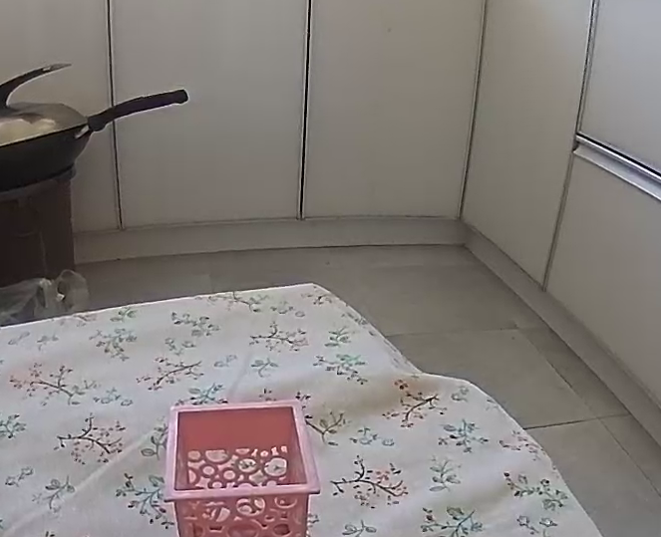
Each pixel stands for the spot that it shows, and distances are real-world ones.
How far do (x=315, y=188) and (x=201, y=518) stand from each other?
3.764ft

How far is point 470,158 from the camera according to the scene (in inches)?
56.80

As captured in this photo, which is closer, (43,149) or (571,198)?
(43,149)

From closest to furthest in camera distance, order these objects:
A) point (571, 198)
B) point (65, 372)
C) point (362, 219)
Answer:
1. point (65, 372)
2. point (571, 198)
3. point (362, 219)

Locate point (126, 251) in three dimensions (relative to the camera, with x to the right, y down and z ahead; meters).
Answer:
(-0.452, -0.048, 1.328)

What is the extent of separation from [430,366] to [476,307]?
27.4 centimetres

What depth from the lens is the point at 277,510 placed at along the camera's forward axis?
0.291m

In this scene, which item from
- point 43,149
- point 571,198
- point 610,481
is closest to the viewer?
point 610,481

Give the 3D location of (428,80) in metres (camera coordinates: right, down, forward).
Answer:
(0.223, -0.431, 1.339)

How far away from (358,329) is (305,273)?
739 mm

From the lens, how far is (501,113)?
1292 mm

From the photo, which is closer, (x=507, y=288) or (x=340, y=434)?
(x=340, y=434)

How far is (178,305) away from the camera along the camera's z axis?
0.623 m

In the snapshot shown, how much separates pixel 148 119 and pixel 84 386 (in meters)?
0.846

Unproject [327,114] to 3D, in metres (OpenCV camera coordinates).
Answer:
(-0.002, -0.339, 1.319)

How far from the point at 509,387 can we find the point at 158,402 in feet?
2.331

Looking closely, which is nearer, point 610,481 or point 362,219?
point 610,481

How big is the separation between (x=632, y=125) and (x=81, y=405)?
899 mm

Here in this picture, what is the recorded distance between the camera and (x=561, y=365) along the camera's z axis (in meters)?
1.100

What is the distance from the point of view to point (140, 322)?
0.589 m

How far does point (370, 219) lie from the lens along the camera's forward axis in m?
1.462

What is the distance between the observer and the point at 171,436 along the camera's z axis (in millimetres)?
316

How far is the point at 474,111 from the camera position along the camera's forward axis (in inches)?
55.18
